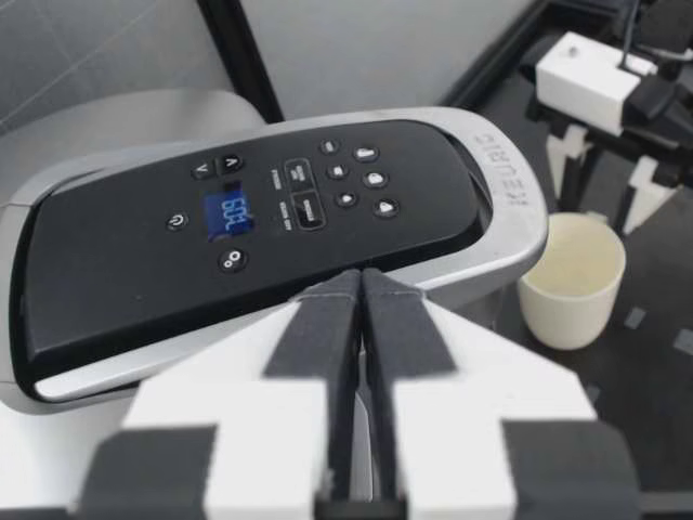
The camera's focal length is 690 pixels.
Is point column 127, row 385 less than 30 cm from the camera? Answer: Yes
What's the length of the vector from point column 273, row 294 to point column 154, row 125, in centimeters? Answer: My estimate is 12.3 cm.
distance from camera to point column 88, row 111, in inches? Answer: Somewhere near 13.0 in.
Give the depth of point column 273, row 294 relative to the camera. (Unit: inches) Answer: That's 9.5 in.
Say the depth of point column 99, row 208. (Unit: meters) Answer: 0.272 m, roughly.
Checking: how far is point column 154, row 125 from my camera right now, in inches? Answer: Depth: 12.4 in.
